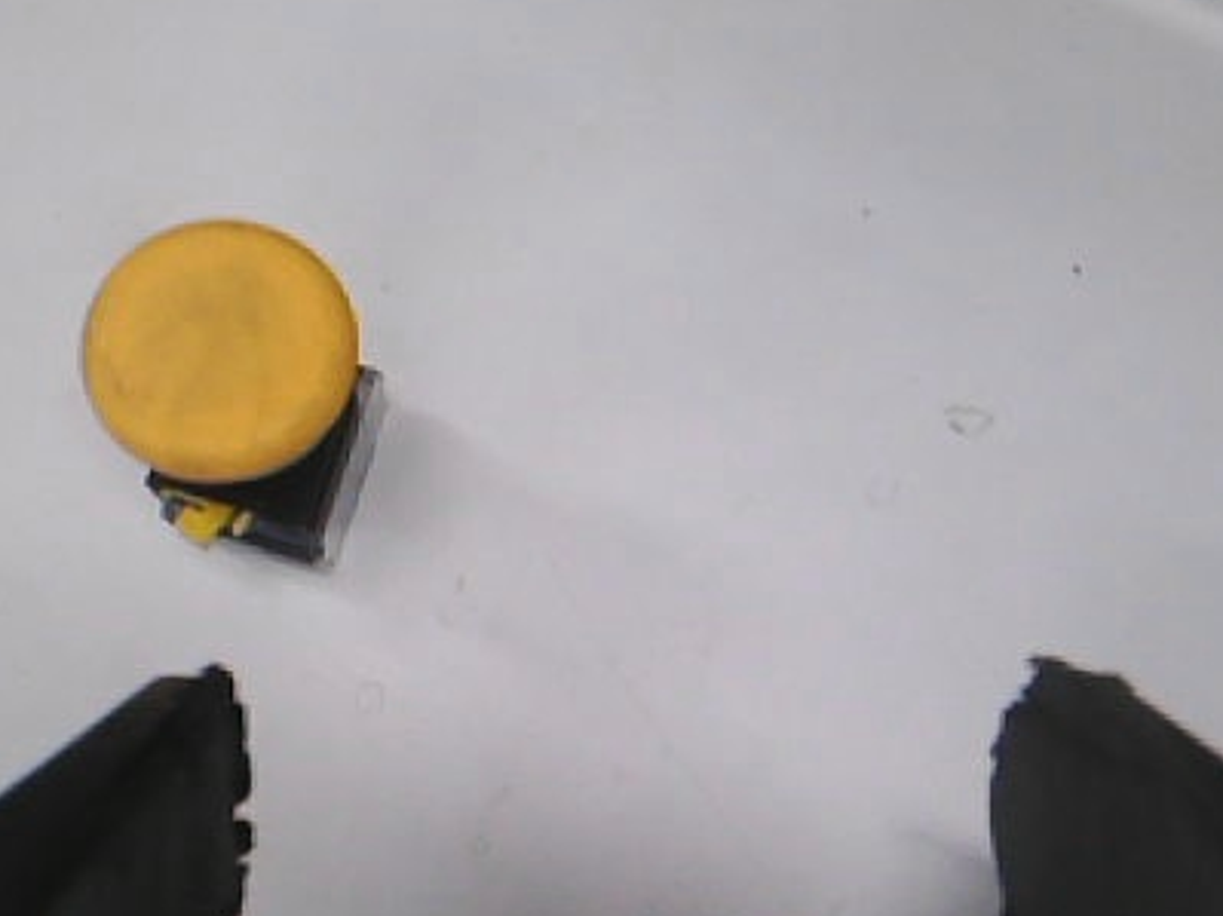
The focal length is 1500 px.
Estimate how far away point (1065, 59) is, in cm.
32.7
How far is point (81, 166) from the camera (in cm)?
30.1
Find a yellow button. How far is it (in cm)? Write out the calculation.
Location: (219, 347)
Opposite edges: (84, 352), (357, 352)
Size in pixels = 357 - 84 = 273 px
Actual size ≈ 3.8 cm
Depth = focal length * actual size / size in pixels = 1500 * 3.8 / 273 = 20.9 cm
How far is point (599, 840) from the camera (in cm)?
27.1
